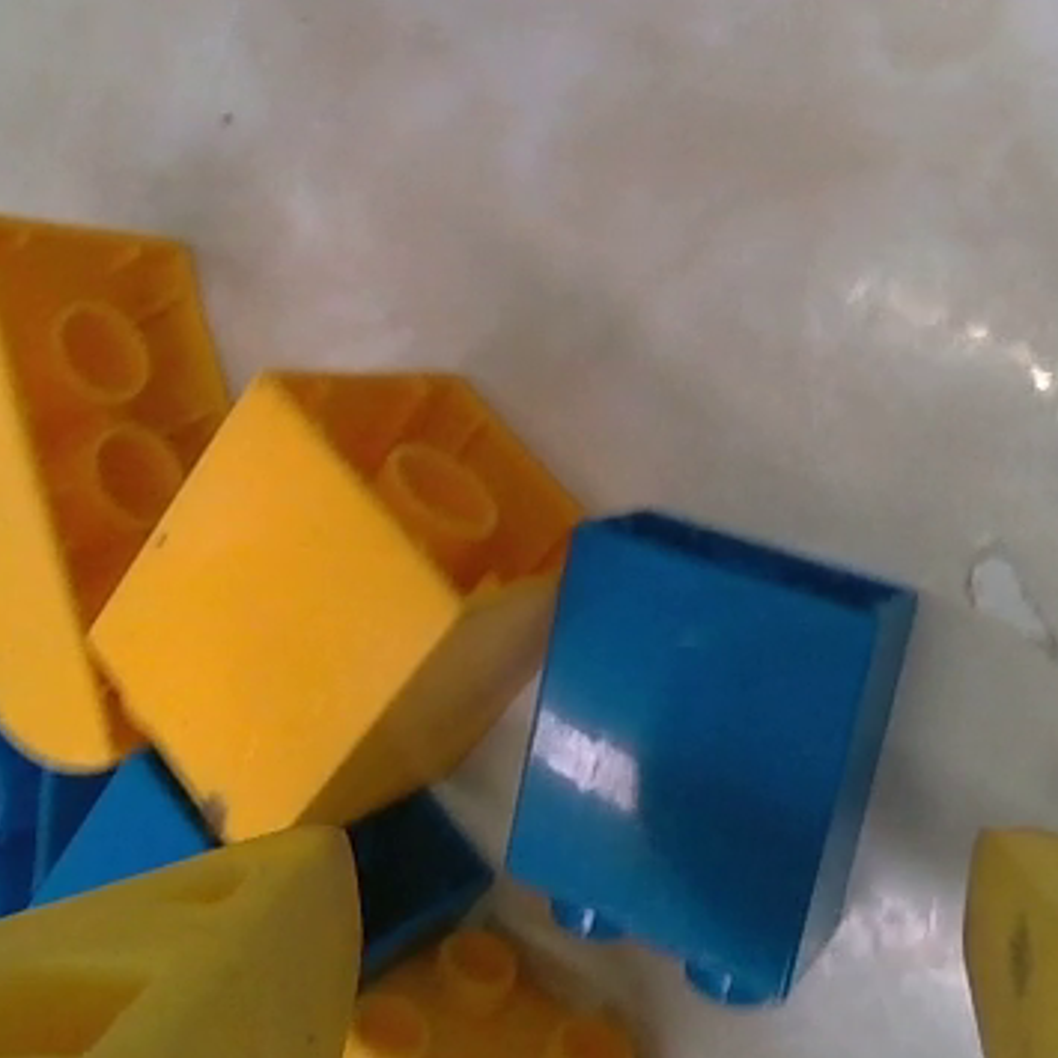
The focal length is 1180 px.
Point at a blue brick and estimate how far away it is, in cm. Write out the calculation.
Location: (725, 669)
Edges: (653, 947), (751, 545)
Size in the image = √((751 - 653)² + (947 - 545)²) = 414 px
True size ≈ 4.0 cm
Depth = focal length · true size / size in the image = 1180 · 4.0 / 414 = 11.4 cm
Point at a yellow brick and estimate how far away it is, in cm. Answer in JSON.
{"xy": [320, 627], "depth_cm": 10.9}
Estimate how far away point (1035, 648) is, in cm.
11.1
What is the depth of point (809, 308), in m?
0.120
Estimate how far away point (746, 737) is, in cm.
10.8
